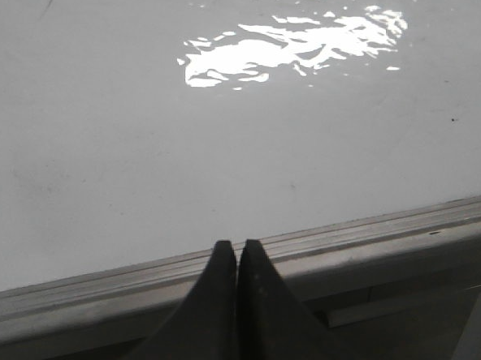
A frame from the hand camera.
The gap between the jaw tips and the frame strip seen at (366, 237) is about 3 in.
